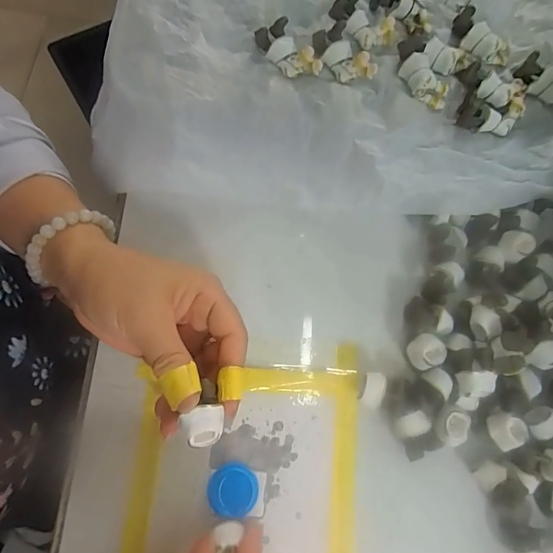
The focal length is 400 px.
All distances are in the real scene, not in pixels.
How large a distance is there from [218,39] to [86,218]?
0.541 ft

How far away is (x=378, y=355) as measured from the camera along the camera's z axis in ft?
0.900

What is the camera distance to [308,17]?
0.989ft

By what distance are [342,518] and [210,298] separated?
15.8 centimetres

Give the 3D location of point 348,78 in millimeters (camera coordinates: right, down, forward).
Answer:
(53, -144, 288)

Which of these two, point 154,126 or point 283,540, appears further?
point 154,126

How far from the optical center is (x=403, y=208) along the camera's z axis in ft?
0.920

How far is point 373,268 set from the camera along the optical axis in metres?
0.285

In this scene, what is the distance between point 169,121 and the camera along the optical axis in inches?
11.04

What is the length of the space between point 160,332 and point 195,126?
149 millimetres

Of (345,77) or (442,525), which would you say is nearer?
(442,525)

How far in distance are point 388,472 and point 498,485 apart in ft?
0.210

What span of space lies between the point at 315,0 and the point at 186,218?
195 millimetres

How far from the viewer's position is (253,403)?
0.854 feet

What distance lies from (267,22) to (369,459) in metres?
0.310

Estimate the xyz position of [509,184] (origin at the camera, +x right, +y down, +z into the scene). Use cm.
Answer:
(16.5, -6.5, 28.0)

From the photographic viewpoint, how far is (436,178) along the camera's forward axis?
0.907ft

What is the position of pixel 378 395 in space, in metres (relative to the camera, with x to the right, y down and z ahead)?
(0.065, 0.075, 0.255)

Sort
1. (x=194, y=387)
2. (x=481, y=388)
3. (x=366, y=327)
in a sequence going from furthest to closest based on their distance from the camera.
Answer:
(x=366, y=327), (x=481, y=388), (x=194, y=387)

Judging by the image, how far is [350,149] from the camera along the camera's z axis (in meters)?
0.289

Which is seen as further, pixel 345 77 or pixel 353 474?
pixel 345 77

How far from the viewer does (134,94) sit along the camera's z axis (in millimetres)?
291

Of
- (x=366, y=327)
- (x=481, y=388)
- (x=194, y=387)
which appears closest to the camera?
(x=194, y=387)
